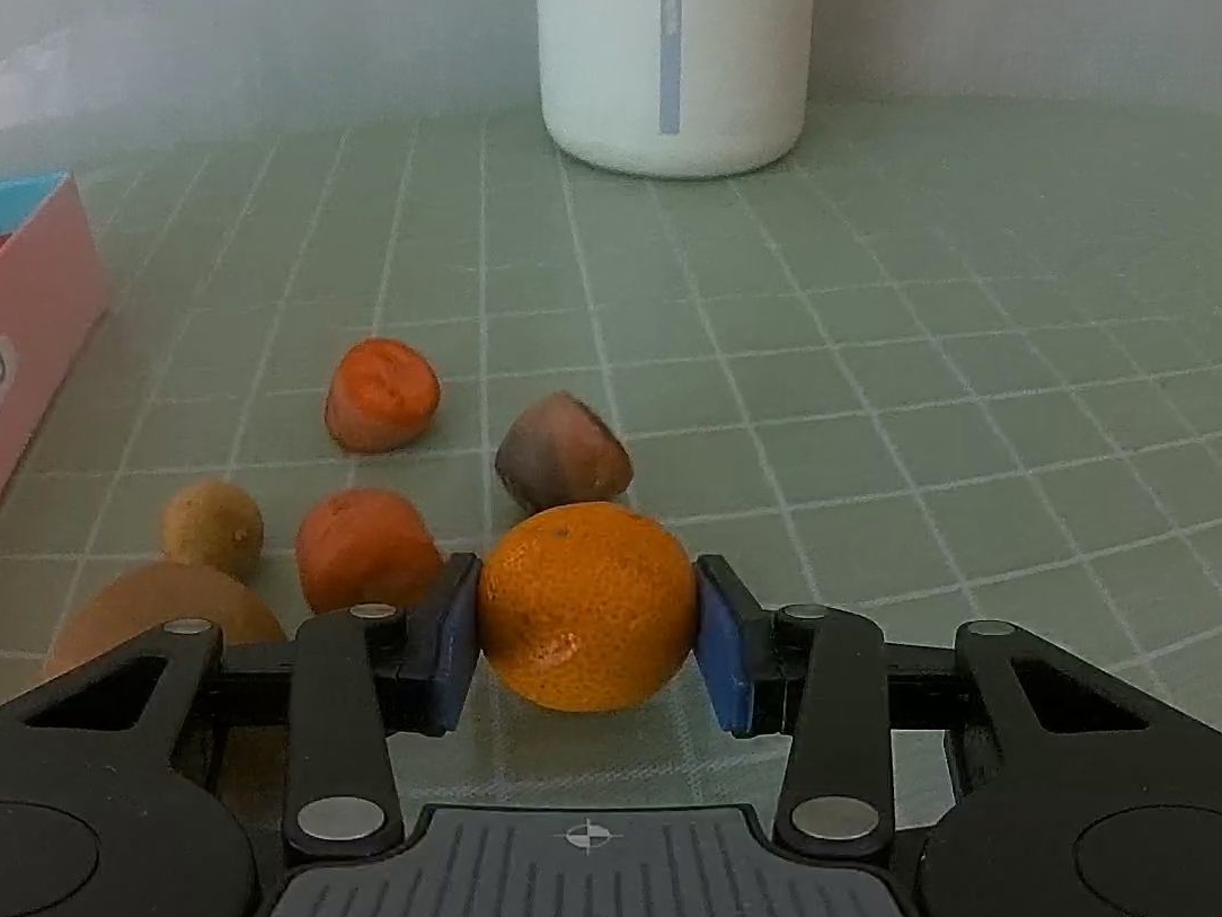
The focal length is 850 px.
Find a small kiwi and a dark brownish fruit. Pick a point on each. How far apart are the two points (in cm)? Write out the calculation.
Small kiwi: at (210, 525), depth ~ 17.9 cm
Dark brownish fruit: at (563, 465), depth ~ 19.1 cm
Gap in the image plane ~ 8.3 cm
Depth gap = 19.1 - 17.9 = 1.2 cm
Straight-line distance = sqrt(gap in the image plane**2 + depth gap**2) = sqrt(8.3**2 + 1.2**2) = 8.4 cm
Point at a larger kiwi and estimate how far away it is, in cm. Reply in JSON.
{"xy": [166, 591], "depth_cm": 13.9}
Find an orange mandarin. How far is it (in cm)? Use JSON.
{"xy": [585, 606], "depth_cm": 12.0}
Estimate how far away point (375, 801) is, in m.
0.064
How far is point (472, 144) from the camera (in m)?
0.420
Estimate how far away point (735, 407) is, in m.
0.245
